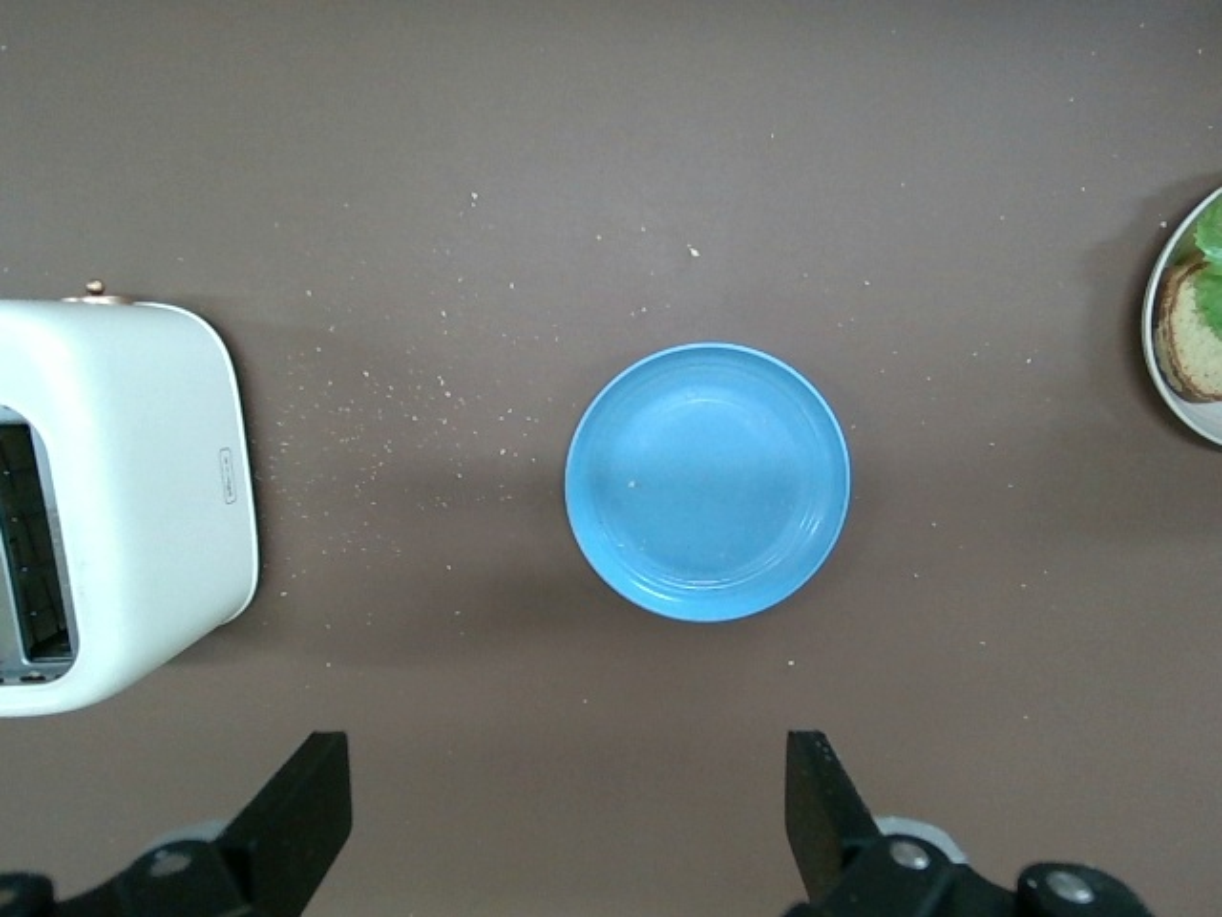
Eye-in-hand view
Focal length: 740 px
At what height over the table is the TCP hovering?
378mm
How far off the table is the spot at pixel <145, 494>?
130mm
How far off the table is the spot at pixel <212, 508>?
65mm
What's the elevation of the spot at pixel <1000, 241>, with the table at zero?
0mm
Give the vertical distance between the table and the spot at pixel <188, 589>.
101mm
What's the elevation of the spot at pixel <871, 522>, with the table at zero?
0mm
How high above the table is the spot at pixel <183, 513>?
97mm
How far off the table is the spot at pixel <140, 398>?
118mm
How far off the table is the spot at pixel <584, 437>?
20mm
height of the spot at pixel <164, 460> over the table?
108mm
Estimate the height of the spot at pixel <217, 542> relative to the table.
65mm
